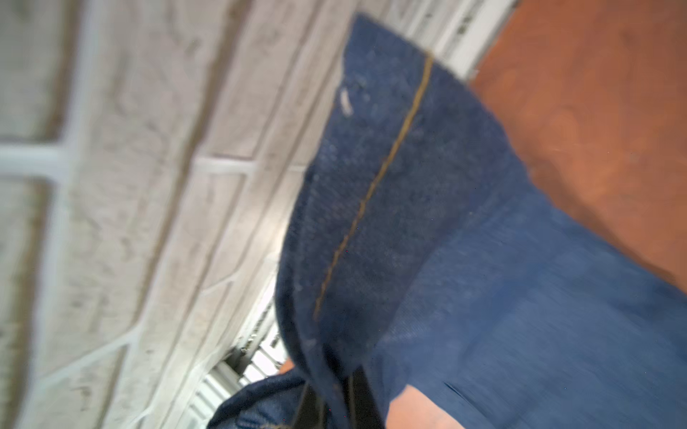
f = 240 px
viewer distance to point (139, 24) (mm): 72
true distance point (165, 195) to point (439, 48) (mm): 262
closer to viewer point (220, 155) vs point (565, 86): point (220, 155)
point (143, 143) distance from lens (mm): 93
measured depth of point (590, 349) (mm): 199
